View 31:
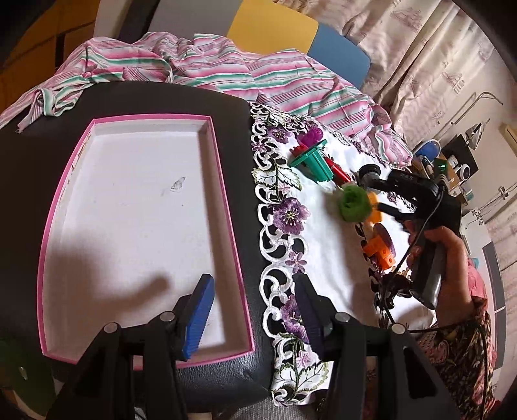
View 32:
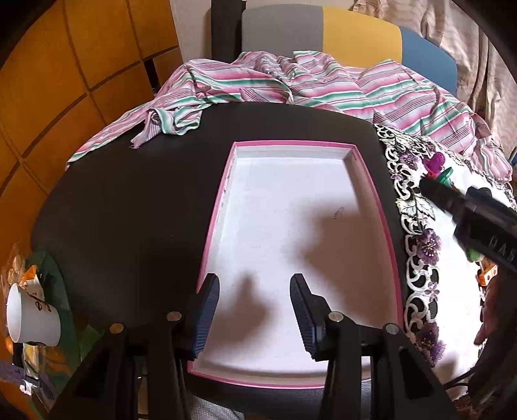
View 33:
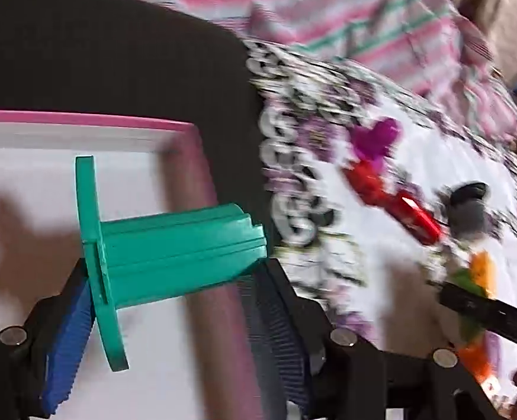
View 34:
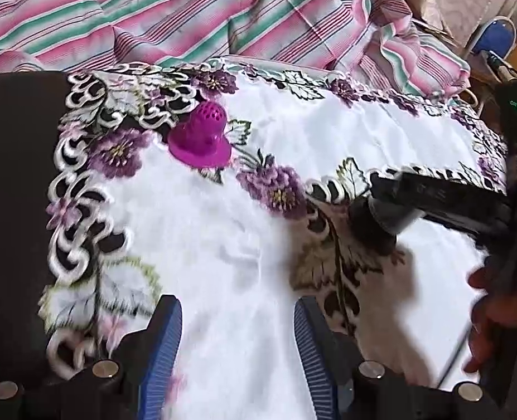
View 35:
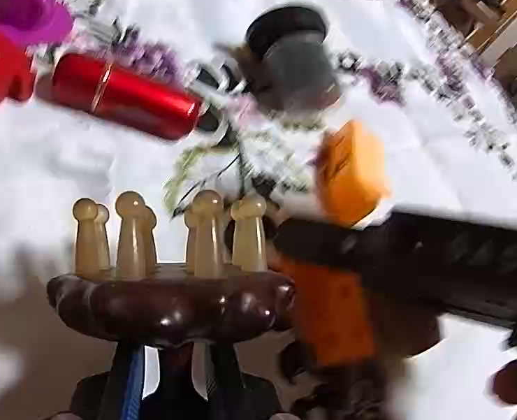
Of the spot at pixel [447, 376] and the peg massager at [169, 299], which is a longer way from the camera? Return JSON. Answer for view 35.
{"value": "spot at pixel [447, 376]"}
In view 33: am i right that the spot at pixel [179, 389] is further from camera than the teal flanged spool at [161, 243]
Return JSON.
{"value": true}
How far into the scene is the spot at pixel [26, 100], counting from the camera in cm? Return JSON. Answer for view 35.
{"value_cm": 17.3}
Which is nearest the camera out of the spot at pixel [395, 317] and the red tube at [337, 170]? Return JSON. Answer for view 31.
{"value": "spot at pixel [395, 317]"}
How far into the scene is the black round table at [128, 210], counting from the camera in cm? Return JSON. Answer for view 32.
{"value_cm": 26.9}
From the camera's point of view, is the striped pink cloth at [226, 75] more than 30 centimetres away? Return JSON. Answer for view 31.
{"value": true}
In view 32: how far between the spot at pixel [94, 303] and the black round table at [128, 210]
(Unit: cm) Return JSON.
{"value_cm": 15.4}
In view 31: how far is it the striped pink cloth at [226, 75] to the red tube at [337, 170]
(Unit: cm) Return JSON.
{"value_cm": 44.5}
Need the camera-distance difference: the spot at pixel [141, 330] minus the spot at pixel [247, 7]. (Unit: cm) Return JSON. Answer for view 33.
{"value_cm": -32.1}
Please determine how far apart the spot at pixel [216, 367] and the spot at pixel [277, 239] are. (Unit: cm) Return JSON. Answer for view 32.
{"value_cm": 14.8}
